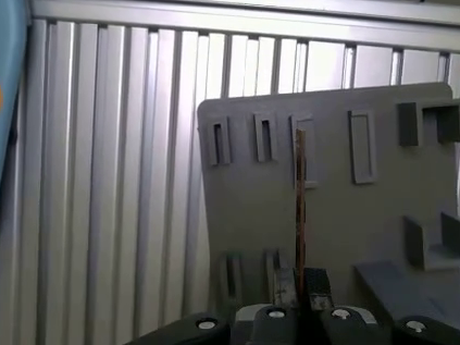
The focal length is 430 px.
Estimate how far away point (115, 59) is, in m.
0.337
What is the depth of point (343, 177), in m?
0.346
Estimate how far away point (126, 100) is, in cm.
34.0
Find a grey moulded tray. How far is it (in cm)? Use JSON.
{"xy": [382, 205], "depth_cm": 35.0}
